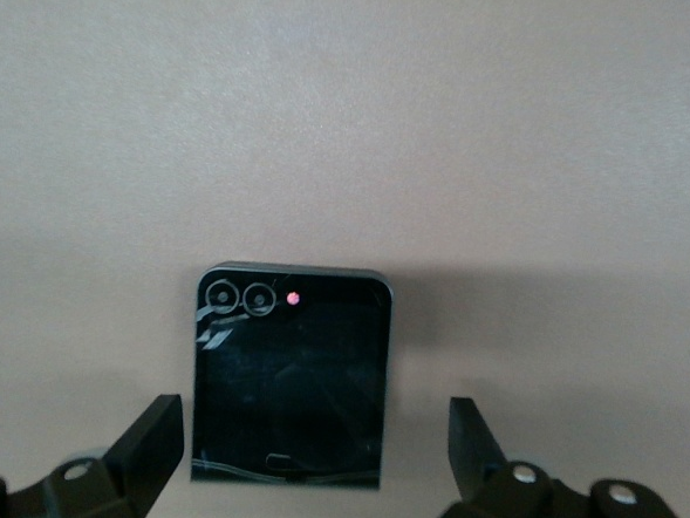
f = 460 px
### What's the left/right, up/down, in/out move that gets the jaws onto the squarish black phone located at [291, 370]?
It needs 0.010 m left, 0.015 m up and 0.002 m back.

